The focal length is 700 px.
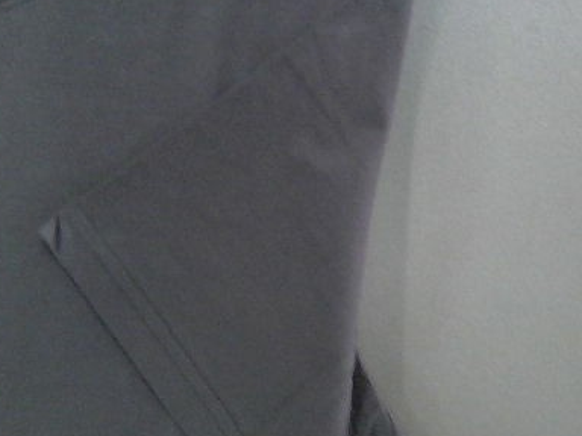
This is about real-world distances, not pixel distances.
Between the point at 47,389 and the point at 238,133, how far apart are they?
145 mm

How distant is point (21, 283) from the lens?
0.334 meters

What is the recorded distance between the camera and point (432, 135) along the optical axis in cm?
31.5

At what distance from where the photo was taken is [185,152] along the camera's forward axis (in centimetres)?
32.7

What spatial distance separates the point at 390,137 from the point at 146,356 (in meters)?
0.149

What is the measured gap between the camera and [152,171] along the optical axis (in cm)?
32.8

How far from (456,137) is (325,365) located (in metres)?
0.119

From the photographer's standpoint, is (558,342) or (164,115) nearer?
(558,342)

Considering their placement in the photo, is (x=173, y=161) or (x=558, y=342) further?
(x=173, y=161)

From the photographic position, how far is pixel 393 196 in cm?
31.6

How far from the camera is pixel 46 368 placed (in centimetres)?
33.0

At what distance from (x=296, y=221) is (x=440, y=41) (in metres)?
0.105

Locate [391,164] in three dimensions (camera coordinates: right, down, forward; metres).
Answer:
(0.046, -0.025, 0.317)

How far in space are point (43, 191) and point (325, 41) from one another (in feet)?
0.478

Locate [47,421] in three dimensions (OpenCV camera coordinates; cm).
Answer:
(-11.0, 9.3, 32.9)

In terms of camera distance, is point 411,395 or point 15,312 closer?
point 411,395

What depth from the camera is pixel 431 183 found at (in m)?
0.314

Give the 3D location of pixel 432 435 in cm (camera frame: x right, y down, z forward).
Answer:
(6.4, 9.8, 30.8)

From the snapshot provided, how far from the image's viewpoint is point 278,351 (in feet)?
1.029

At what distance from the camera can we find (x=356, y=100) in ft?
1.049

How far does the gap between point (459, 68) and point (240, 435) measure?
19.3 centimetres
